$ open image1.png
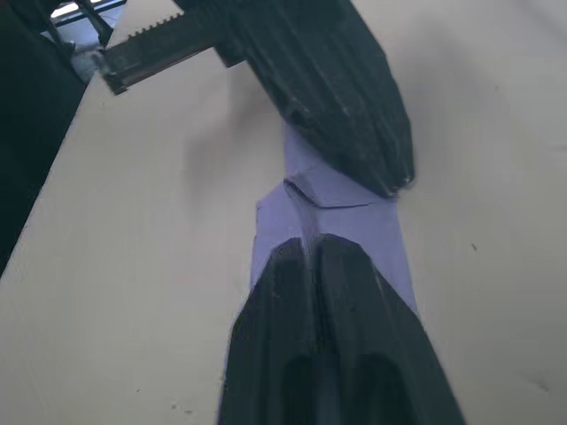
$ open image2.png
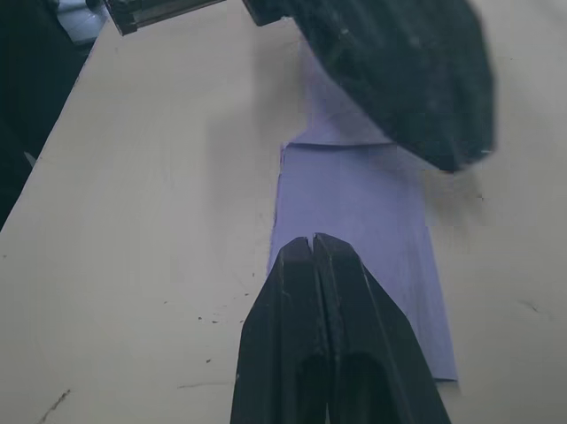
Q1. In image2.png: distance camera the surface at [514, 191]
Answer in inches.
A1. 4.1 in

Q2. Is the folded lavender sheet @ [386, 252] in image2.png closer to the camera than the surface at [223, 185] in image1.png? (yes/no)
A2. yes

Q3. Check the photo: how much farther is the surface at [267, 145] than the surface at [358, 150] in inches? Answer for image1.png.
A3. 1.3 in

